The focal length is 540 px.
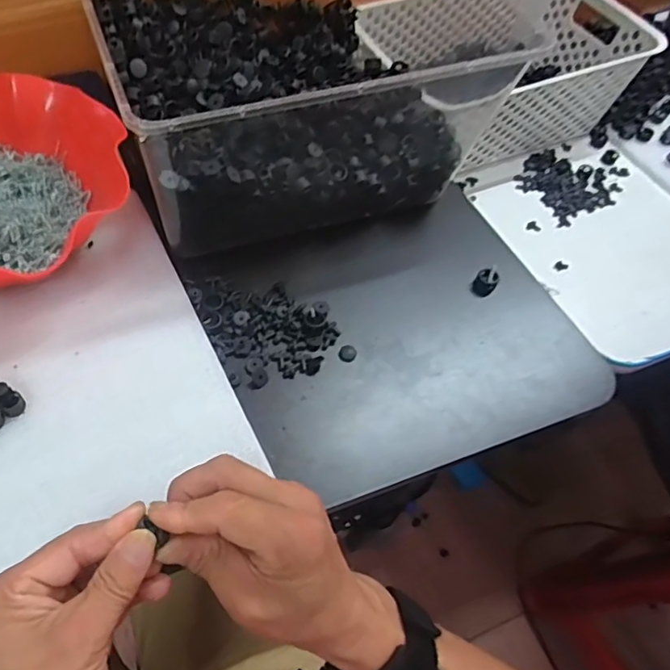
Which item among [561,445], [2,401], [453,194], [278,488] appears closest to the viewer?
[278,488]

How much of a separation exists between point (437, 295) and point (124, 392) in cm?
27.0

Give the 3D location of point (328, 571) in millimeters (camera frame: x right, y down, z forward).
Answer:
(-5, 121, 271)

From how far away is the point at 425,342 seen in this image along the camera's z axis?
0.450m

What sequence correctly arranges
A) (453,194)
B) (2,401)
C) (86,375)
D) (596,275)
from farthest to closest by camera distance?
1. (596,275)
2. (453,194)
3. (86,375)
4. (2,401)

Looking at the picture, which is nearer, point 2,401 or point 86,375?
point 2,401

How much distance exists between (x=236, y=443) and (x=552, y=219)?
527mm

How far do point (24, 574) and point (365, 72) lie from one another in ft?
1.858

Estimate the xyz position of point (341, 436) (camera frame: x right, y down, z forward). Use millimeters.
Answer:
(0, 75, 392)

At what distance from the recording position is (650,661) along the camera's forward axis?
1132mm

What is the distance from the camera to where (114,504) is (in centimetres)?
31.7

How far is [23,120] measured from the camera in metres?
0.459

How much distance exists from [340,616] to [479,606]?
972 millimetres

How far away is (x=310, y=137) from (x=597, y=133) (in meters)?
0.501

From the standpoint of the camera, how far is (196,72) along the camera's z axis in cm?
50.7

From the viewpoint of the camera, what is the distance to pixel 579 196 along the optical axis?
29.80 inches

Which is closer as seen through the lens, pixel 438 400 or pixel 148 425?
pixel 148 425

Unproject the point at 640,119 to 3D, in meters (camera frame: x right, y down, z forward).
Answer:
(0.381, -0.272, 0.850)

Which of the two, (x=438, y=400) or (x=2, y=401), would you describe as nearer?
(x=2, y=401)

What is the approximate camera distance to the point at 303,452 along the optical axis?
38.2 cm

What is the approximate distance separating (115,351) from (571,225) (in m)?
0.560

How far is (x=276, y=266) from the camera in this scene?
1.566ft

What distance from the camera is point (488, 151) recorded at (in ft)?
2.418
